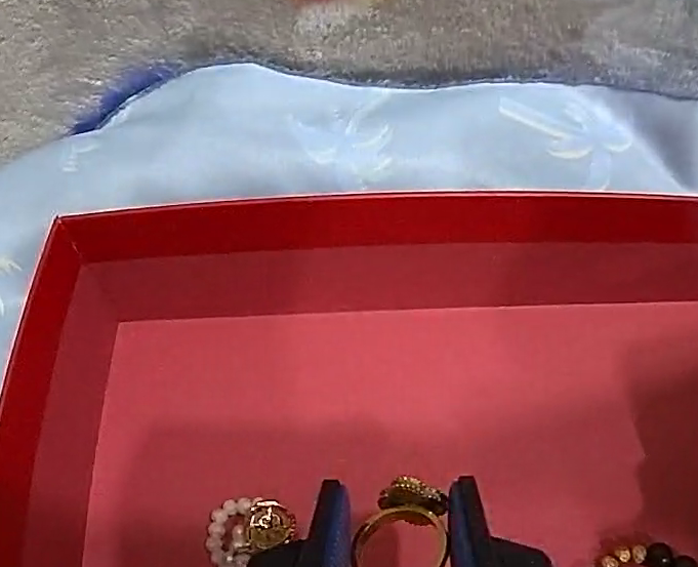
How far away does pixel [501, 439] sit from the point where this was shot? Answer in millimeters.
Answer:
approximately 165 mm
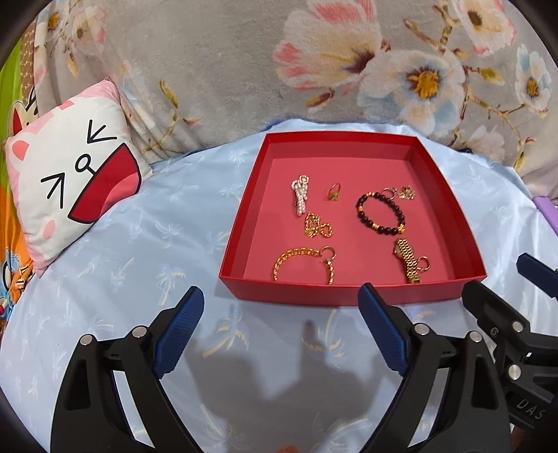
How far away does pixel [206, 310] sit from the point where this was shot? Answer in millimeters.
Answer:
approximately 189 mm
